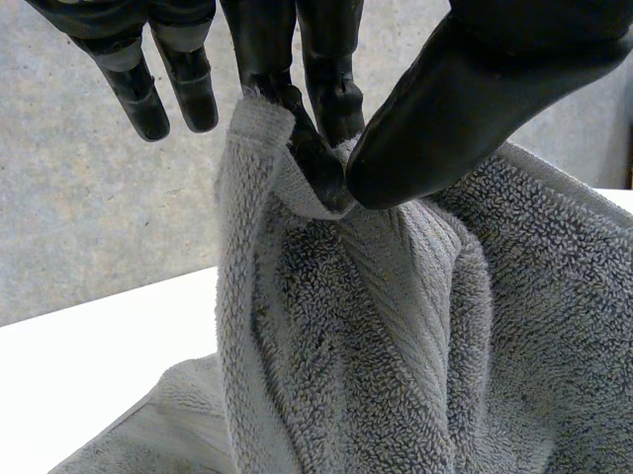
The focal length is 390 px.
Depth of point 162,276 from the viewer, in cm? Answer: About 65.0 cm from the camera.
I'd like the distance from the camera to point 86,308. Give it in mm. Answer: Approximately 579 mm.
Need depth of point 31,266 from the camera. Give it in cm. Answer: I'd estimate 56.4 cm.
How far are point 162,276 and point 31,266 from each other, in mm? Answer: The distance is about 183 mm.
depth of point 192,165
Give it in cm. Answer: Depth: 64.2 cm.
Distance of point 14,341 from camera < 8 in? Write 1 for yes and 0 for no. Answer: 0
